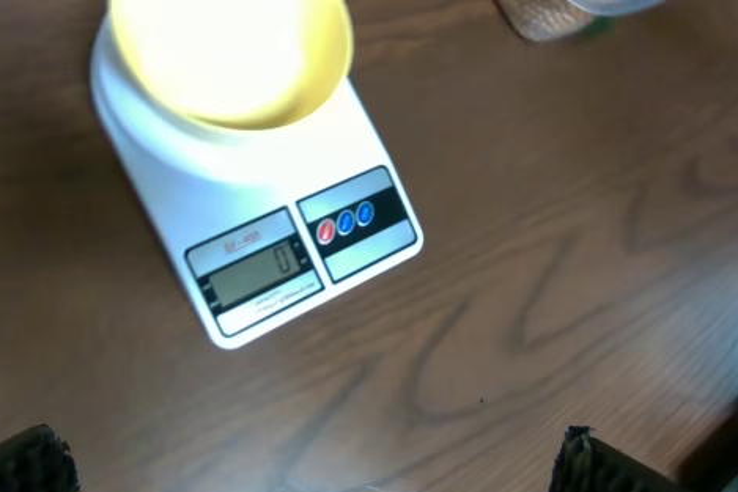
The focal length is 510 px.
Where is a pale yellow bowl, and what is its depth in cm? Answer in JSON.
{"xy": [241, 62], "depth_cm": 28.8}
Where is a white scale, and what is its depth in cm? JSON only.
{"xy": [279, 206], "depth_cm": 30.3}
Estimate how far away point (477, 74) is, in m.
0.39
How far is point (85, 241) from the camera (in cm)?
29.0
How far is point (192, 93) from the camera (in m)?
0.28
